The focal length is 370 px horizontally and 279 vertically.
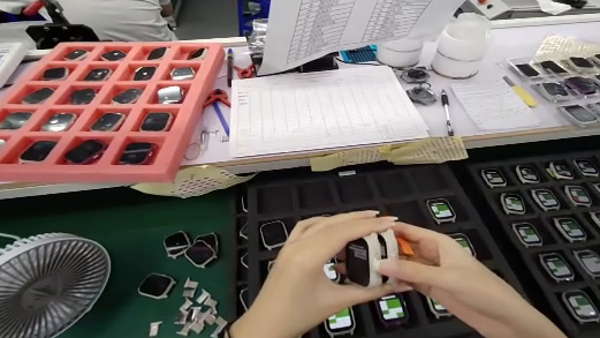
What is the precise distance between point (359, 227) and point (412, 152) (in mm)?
310

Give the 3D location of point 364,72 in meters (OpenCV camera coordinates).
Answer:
(0.122, -0.234, 0.652)

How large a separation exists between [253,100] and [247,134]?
3.61 inches

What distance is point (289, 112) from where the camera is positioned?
59.2cm

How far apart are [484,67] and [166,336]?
781mm

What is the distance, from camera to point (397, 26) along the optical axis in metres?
0.303

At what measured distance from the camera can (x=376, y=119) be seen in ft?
1.870

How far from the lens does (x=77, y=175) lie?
526 mm

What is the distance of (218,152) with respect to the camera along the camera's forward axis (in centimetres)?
55.5

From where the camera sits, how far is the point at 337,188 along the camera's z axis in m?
0.686

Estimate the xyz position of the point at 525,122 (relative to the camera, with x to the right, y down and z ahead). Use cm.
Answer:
(36.2, -9.5, 56.1)

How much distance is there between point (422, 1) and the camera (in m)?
0.277

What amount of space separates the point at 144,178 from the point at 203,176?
0.095 metres

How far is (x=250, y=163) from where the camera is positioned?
553 mm

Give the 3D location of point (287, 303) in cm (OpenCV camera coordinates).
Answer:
(-0.7, 12.2, 31.6)

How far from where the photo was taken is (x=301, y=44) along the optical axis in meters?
0.253
